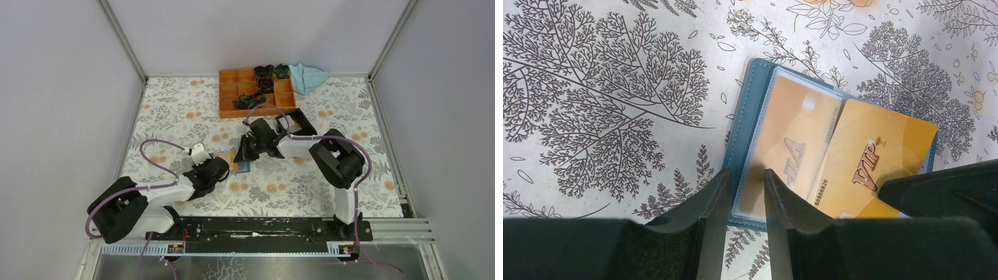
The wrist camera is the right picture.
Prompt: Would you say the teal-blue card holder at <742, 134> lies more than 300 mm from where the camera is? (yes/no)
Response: no

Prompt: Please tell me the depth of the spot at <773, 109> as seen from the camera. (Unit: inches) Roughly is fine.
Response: Somewhere near 6 in.

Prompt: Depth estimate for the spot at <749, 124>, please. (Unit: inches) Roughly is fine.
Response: 6 in from the camera.

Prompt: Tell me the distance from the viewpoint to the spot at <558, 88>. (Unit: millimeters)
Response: Approximately 131 mm.

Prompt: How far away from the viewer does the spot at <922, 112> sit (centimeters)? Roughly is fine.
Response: Somewhere near 20 cm.

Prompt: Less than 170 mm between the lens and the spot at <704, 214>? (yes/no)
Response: yes

